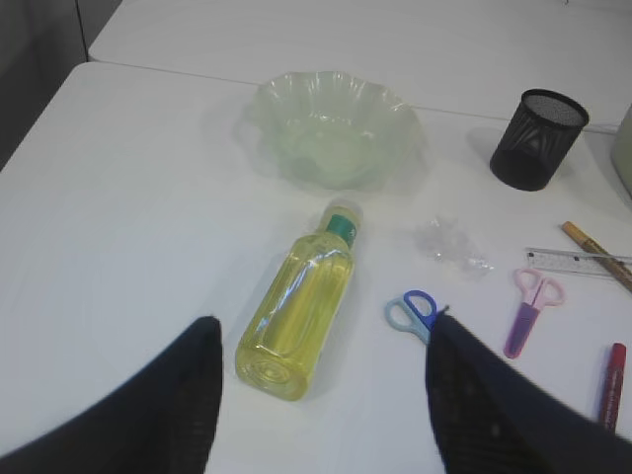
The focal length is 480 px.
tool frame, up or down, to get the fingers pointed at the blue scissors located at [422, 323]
Down.
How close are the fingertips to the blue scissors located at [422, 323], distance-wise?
0.355 m.
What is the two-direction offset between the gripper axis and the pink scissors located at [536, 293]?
0.221 m right / 0.177 m down.
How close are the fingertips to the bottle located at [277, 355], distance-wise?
0.245 m.
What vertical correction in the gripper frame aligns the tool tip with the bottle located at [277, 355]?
0.146 m down.
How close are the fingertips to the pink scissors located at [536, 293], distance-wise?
0.444 m.
